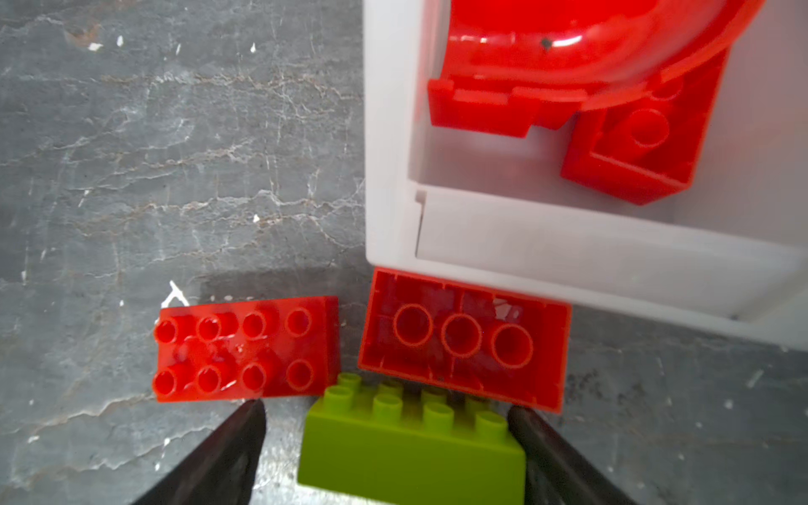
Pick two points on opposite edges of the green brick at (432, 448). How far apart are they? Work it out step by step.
True size ≈ 6.4 cm
Opposite edges: (305, 426), (525, 465)
Size in the image = √((525 - 305)² + (465 - 426)²) = 223 px
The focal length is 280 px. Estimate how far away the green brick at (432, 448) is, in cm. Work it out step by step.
Depth = focal length × true size / size in the image = 280 × 6.4 / 223 = 8.0 cm
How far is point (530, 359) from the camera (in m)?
0.09
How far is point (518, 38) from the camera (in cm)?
8.4
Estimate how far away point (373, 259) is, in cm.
8.8
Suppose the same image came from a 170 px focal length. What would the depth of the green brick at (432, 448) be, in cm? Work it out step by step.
Depth = focal length × true size / size in the image = 170 × 6.4 / 223 = 4.9 cm
